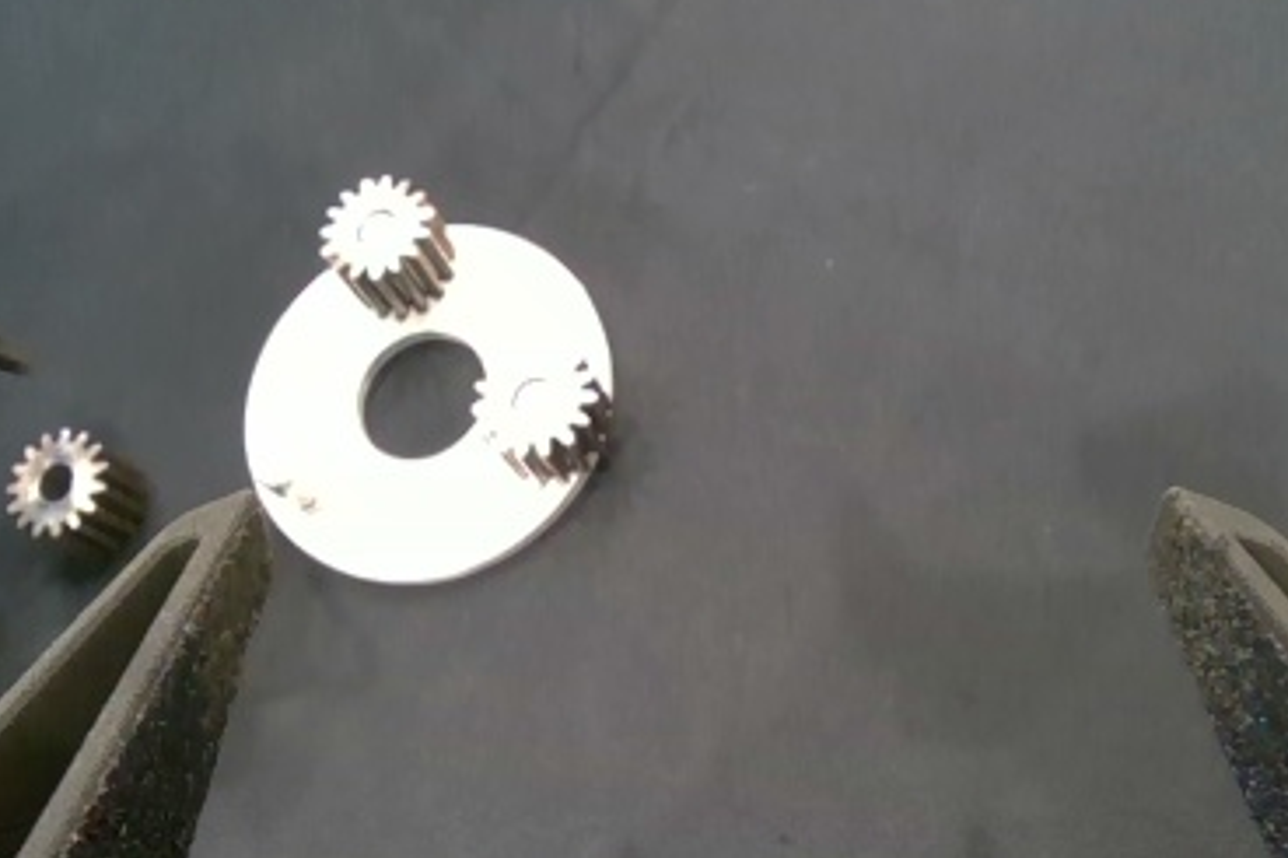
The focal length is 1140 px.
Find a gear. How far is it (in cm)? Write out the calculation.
Position in the image: (390, 250)
Edge pixels: (343, 196), (439, 292)
Size in the image = √((439 − 343)² + (292 − 196)²) = 136 px
Real size ≈ 4.7 cm
Depth = focal length × real size ÷ size in the image = 1140 × 4.7 ÷ 136 = 39.4 cm
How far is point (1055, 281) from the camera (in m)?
0.377
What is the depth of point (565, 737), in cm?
37.4
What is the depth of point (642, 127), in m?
0.428
